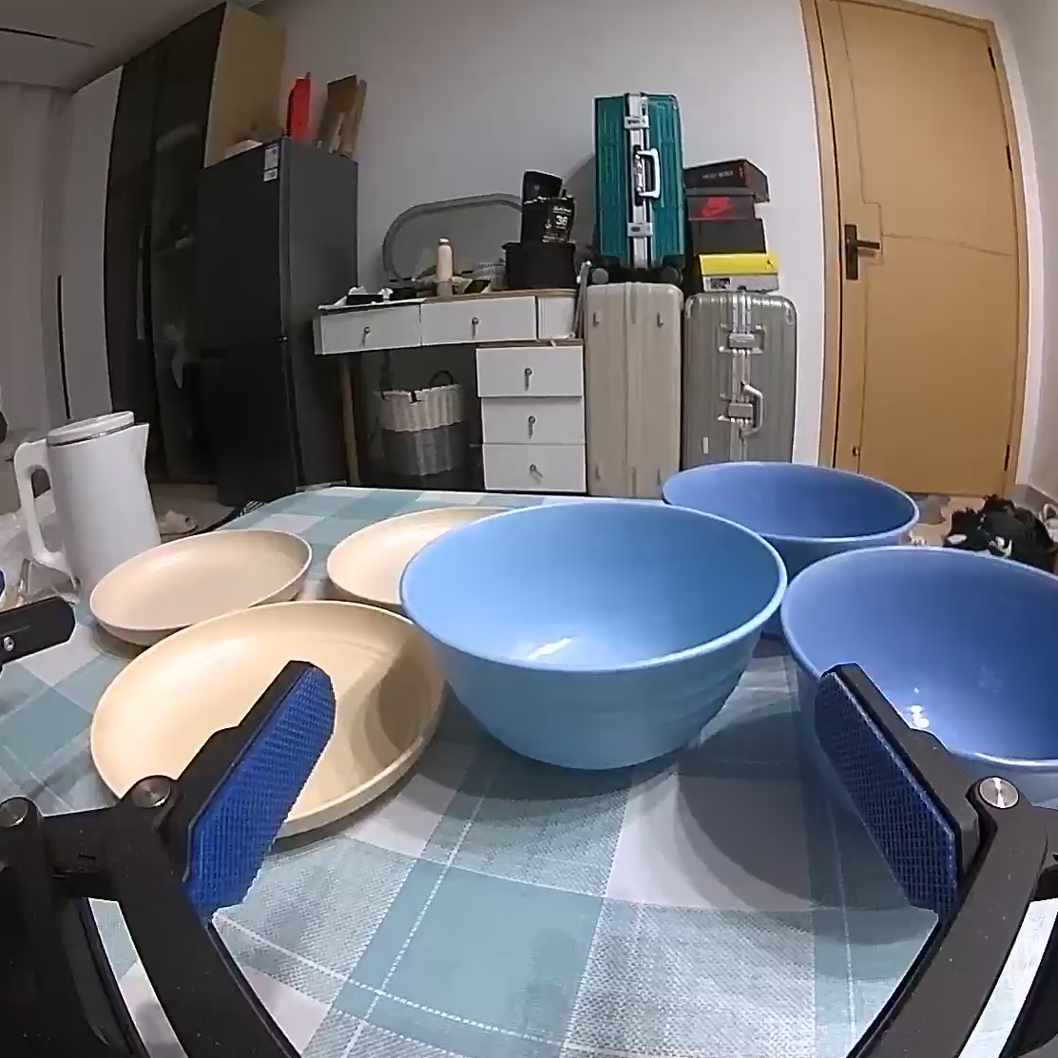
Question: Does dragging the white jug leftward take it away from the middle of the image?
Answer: Yes.

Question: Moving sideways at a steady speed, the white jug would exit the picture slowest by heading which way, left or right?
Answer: Right.

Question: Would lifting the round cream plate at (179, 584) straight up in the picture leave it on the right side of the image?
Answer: No.

